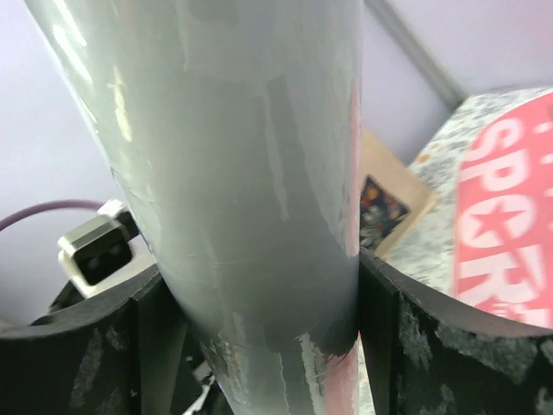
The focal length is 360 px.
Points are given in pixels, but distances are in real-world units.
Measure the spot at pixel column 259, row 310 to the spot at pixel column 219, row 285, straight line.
13 millimeters

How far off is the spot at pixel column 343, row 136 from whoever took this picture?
77 millimeters

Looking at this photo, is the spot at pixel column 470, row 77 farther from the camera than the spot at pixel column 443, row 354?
Yes

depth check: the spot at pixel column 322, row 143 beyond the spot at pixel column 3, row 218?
No

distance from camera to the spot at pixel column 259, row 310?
90 millimeters

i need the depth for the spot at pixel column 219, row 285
86 millimeters

